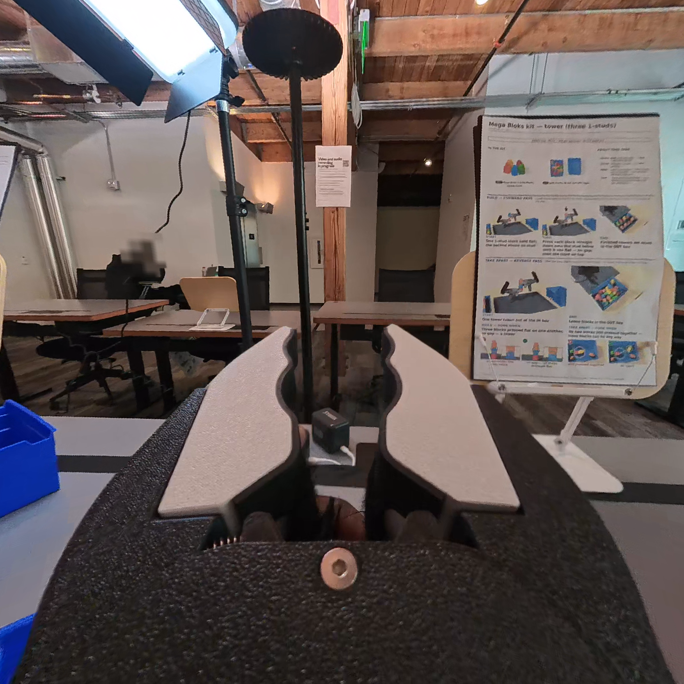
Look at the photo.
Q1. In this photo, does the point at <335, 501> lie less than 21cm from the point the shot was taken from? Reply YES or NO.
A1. NO

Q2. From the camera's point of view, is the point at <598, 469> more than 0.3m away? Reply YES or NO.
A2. YES

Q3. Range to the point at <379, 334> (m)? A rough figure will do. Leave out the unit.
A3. 1.84

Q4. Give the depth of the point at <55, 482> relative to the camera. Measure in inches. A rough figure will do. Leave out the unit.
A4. 19

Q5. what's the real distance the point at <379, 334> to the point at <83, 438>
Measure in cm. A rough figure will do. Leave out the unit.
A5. 144

